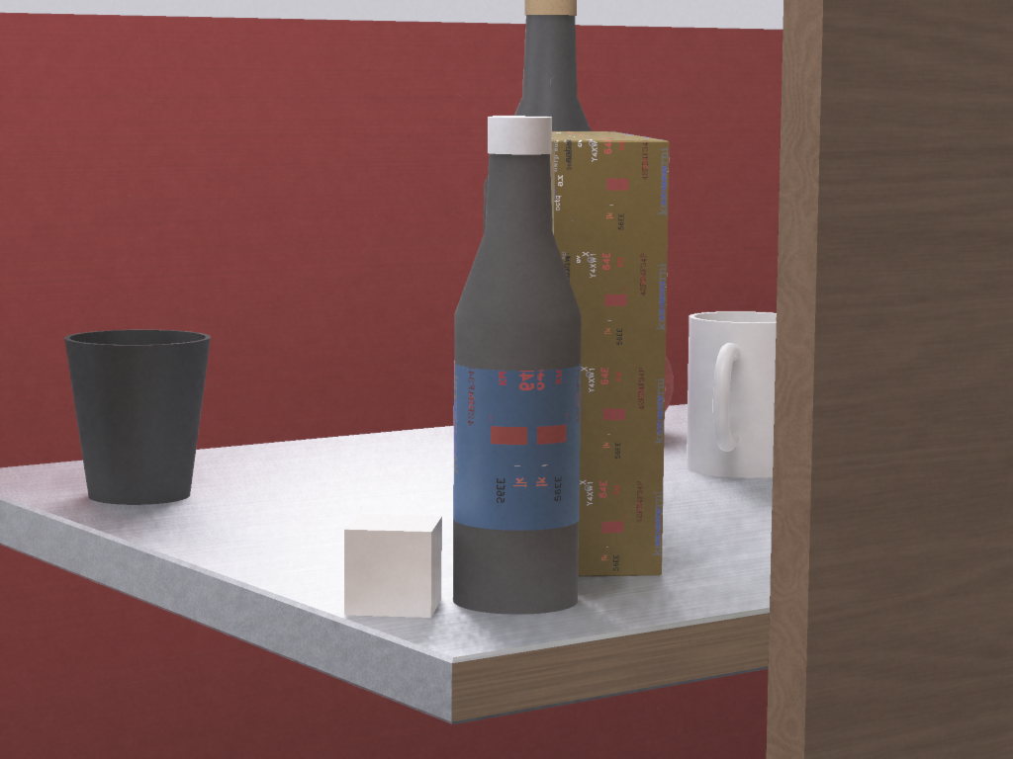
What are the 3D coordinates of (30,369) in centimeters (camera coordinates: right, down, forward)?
(-35.1, -0.8, 180.1)

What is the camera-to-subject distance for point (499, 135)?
3.722ft

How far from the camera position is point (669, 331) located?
84.57 inches

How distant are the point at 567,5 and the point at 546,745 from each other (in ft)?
2.93

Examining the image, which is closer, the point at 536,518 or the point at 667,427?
the point at 536,518

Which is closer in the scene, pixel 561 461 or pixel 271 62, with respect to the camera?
pixel 561 461

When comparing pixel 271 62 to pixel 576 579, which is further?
pixel 271 62

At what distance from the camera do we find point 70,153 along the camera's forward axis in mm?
1801

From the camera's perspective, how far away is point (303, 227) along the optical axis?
1922mm

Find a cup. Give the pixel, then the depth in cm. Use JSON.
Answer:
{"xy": [138, 411], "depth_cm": 140.5}

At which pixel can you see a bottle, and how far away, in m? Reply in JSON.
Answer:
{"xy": [516, 393], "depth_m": 1.131}

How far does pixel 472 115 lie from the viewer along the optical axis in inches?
78.85

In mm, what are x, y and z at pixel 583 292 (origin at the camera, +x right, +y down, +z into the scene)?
(38, -43, 1211)

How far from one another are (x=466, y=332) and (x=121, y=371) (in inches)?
12.95

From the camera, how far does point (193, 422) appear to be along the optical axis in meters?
1.43

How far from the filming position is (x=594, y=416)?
122.0 cm

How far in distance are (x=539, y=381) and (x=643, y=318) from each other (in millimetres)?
104

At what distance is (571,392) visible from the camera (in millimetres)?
1145

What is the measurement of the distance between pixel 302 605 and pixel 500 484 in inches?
4.48
